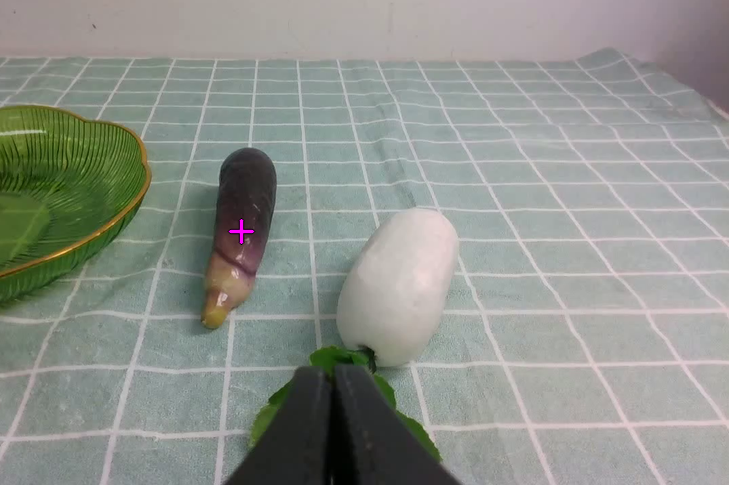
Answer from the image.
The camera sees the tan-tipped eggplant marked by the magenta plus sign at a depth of thirty-seven centimetres.
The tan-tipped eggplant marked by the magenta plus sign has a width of three centimetres.
